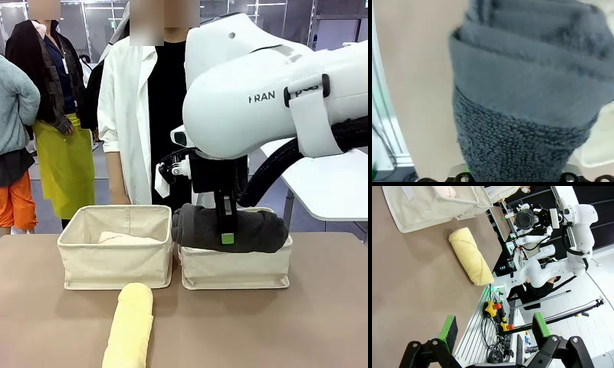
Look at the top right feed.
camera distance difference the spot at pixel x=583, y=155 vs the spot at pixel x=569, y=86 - 0.292 m.
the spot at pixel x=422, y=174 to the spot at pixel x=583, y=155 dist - 0.362 m.
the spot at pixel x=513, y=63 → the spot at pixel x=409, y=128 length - 0.398 m.
